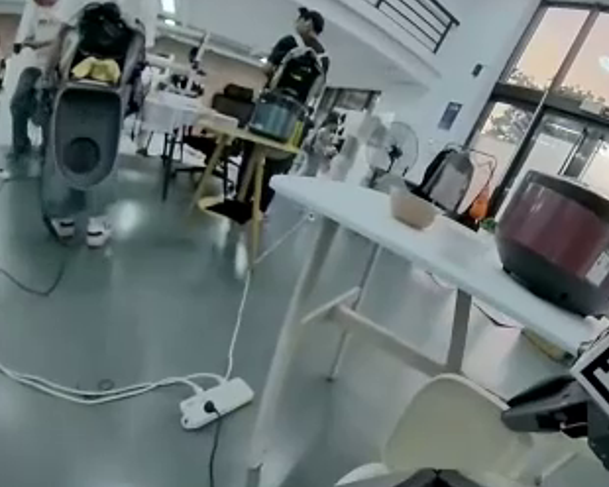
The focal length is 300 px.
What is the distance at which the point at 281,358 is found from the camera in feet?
2.10

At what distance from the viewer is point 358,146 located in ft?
17.08

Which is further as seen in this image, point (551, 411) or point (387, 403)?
point (387, 403)

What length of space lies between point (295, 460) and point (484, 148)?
172.95 inches

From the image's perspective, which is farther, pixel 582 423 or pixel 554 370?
pixel 554 370

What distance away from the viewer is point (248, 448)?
78.2 cm

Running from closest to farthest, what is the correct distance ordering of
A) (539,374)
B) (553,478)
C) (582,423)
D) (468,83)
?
(582,423)
(553,478)
(539,374)
(468,83)

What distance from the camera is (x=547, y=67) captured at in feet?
10.12

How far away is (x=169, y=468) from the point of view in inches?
26.87

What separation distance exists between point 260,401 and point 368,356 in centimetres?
58.9

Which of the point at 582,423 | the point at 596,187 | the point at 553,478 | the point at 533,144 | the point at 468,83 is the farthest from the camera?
the point at 468,83

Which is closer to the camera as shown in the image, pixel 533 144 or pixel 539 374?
pixel 539 374

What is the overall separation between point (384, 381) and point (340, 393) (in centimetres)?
23.3

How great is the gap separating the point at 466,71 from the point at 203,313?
472.9 cm

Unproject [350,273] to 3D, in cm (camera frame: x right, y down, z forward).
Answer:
(33.8, 22.4, 228.0)

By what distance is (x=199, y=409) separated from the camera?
84.8 centimetres

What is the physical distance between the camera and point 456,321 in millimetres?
623

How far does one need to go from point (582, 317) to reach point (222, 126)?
5.683 ft

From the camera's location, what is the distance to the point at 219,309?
1.42 m

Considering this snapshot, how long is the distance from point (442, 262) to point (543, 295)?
24.9cm

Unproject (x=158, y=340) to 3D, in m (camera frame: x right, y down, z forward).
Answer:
(-0.569, 0.330, 1.140)

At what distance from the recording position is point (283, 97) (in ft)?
5.66

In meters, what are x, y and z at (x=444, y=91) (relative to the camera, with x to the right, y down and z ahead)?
(1.919, -2.466, 4.235)
